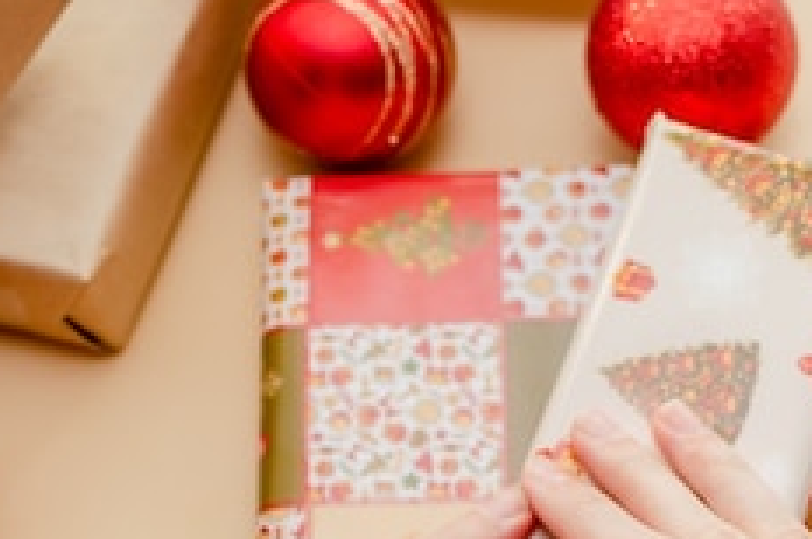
Q1. How much distance separates the camera from the red and gold striped ornament at pixel 351,61? Round it. Use a full sentence.
A1. Relative to the camera, the red and gold striped ornament at pixel 351,61 sits at a depth of 0.71m.

